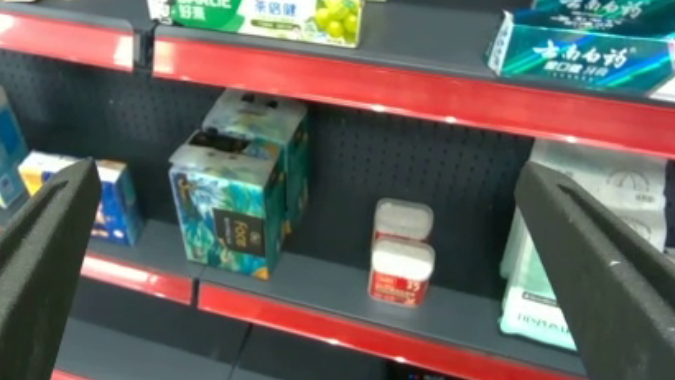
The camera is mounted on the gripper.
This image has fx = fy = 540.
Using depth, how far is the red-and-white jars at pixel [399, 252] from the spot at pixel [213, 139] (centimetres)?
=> Looks like 30 cm.
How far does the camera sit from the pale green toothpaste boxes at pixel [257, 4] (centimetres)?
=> 50 cm.
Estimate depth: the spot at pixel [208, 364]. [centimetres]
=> Roughly 101 cm from the viewpoint.
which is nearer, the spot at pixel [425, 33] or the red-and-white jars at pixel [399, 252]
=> Should be the spot at pixel [425, 33].
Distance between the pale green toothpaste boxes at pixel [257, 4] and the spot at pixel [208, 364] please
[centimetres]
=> Estimated: 75 cm.
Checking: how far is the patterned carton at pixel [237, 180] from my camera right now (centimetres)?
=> 66 cm from the camera.
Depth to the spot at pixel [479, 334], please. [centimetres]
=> Roughly 75 cm from the viewpoint.
